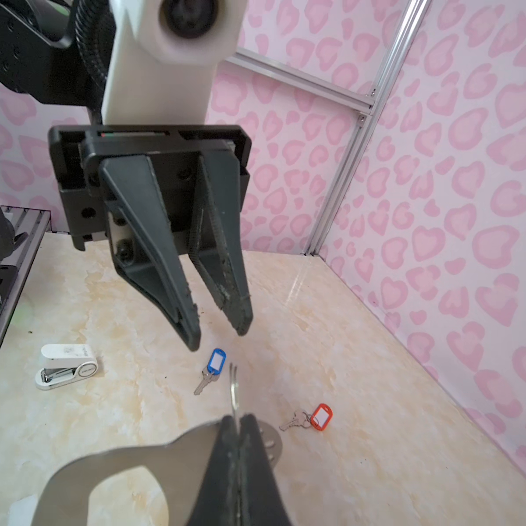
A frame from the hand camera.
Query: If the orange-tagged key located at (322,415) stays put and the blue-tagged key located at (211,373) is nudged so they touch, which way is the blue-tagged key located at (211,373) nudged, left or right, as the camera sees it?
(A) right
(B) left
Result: A
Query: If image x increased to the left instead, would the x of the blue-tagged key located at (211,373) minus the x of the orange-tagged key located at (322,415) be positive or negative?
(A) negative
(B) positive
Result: B
